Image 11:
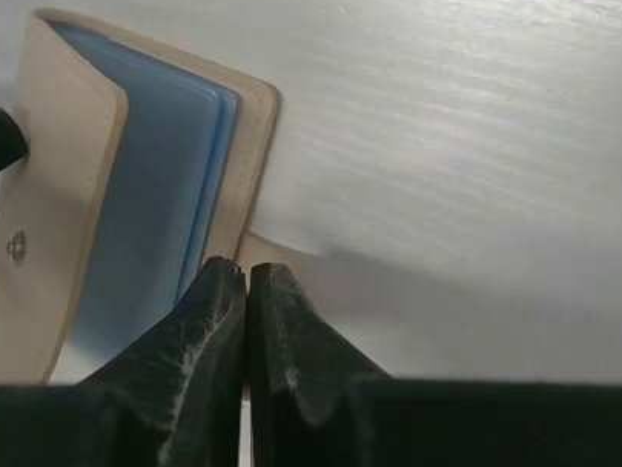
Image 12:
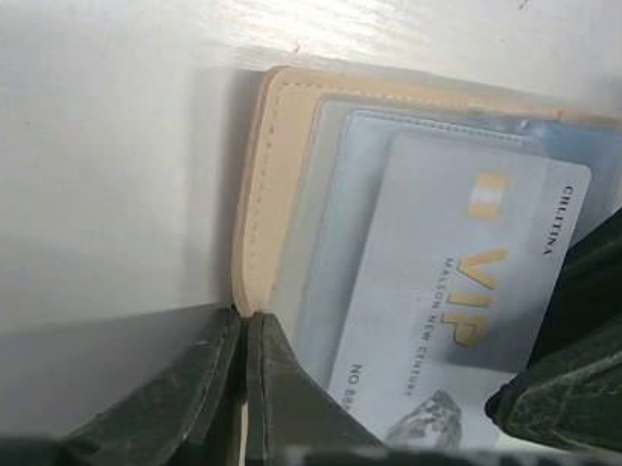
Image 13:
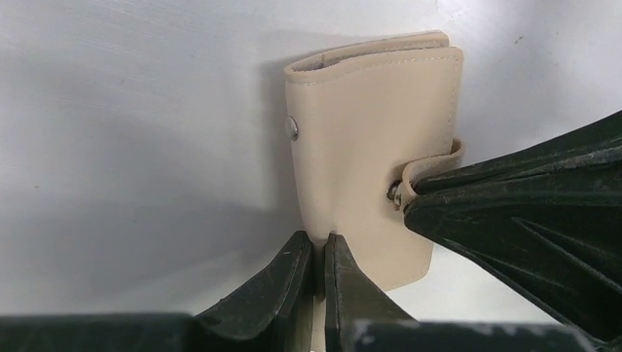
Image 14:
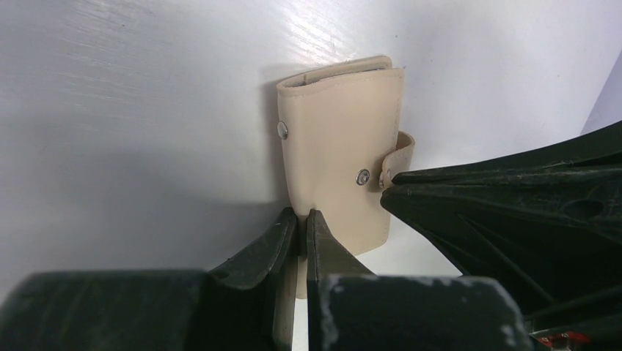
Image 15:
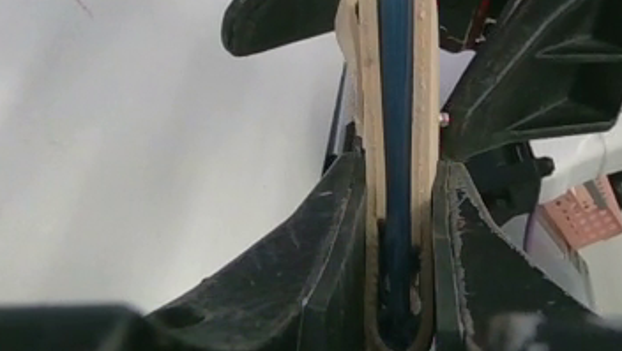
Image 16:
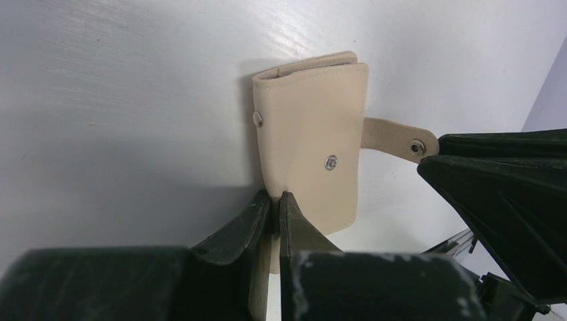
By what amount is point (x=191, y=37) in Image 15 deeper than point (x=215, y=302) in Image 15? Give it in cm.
44.0 centimeters
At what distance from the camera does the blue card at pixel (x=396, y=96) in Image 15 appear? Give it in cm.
12.7 centimeters
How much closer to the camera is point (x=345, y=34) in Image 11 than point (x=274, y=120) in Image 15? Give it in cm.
40.8 centimeters
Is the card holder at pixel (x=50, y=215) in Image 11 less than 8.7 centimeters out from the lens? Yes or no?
No
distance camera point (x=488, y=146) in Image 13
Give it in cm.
19.9 centimeters
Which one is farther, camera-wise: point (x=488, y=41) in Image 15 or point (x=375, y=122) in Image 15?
Point (x=488, y=41) in Image 15
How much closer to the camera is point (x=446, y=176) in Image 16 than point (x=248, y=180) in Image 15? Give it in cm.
37.2 centimeters
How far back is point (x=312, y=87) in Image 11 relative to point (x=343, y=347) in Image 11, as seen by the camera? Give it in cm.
6.8 centimeters
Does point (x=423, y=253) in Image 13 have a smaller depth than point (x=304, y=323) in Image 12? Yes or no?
No
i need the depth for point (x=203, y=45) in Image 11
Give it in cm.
17.6 centimeters
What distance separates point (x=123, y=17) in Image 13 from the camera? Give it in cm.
10.5 centimeters
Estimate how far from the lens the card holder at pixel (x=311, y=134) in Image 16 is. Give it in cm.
14.1 centimeters
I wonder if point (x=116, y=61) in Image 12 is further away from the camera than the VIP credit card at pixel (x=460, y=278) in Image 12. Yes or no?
No
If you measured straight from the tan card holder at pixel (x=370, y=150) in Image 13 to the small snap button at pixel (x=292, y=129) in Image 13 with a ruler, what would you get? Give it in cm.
3.1 centimeters
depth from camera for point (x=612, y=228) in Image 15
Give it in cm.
105.3 centimeters
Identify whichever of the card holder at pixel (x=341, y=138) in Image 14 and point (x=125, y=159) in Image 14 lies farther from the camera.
The card holder at pixel (x=341, y=138) in Image 14
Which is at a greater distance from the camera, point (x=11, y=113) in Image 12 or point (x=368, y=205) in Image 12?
Point (x=368, y=205) in Image 12
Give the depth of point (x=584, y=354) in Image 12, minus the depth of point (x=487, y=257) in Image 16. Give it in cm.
-56.1 centimeters
